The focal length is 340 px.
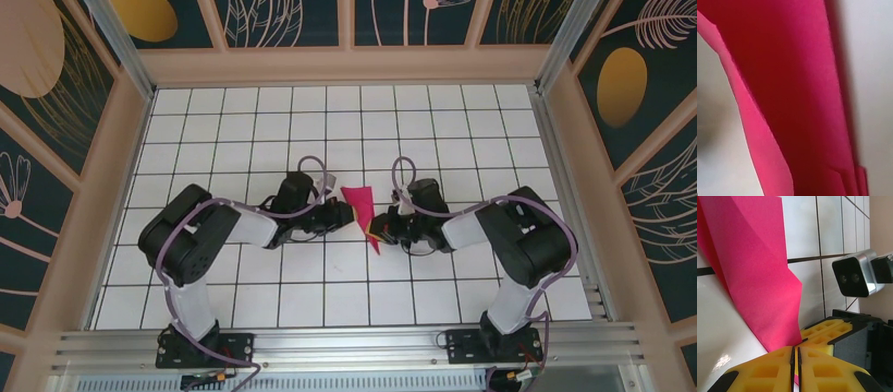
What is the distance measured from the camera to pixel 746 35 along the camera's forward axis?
8.4 cm

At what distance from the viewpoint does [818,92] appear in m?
0.07

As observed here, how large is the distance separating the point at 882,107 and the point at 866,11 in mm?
18

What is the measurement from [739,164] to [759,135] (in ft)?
0.11

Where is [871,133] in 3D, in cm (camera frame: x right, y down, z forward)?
(1.5, 0.7, 6.8)

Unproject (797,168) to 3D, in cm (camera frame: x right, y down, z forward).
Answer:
(0.1, 1.7, 8.3)

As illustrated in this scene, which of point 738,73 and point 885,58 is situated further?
point 738,73

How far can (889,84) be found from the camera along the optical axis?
0.204 feet

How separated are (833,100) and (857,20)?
1.6 centimetres

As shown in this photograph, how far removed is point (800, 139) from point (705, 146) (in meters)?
0.08

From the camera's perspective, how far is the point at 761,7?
3.05 inches

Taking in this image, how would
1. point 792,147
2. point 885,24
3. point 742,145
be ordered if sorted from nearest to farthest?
point 885,24, point 792,147, point 742,145

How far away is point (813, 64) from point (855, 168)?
2.3 cm

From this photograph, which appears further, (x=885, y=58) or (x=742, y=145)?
(x=742, y=145)

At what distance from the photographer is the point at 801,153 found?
3.17 inches

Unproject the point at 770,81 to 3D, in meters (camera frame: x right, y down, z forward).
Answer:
(-0.006, -0.004, 0.083)

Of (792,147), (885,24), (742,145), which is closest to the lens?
(885,24)

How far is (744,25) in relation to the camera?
8.4cm

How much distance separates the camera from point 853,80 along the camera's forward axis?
2.73 inches

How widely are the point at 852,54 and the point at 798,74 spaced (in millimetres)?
13

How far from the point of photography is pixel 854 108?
71 millimetres

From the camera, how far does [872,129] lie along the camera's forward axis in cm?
6.8
